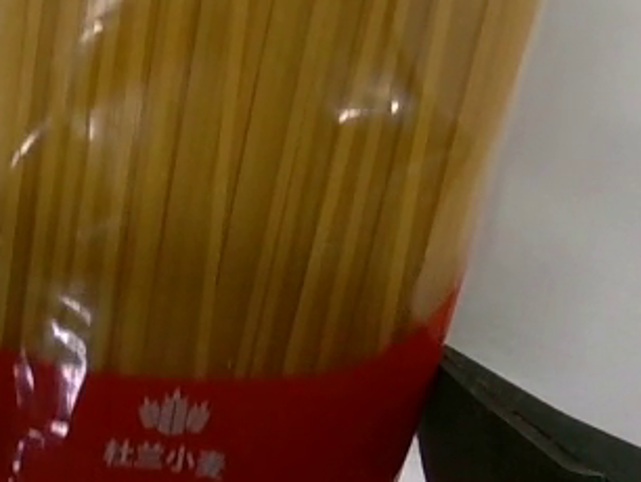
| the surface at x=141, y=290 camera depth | 11.5 cm. |
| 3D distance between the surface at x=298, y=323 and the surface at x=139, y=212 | 2.8 cm. |
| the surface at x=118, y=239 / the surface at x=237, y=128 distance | 2.3 cm. |
